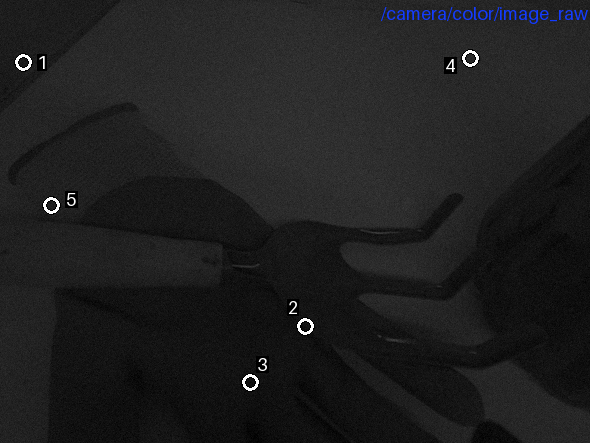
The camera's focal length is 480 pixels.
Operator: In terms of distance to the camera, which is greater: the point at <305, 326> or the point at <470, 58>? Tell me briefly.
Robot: It would be the point at <470, 58>.
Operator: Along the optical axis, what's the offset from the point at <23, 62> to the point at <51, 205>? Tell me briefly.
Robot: Estimated -7.8 cm.
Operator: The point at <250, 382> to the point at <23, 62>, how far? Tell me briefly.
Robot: Looks like 24.9 cm.
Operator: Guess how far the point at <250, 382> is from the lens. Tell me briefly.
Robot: Depth: 16.8 cm.
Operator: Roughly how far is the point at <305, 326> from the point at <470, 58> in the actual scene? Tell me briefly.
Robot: That's roughly 24.7 cm.
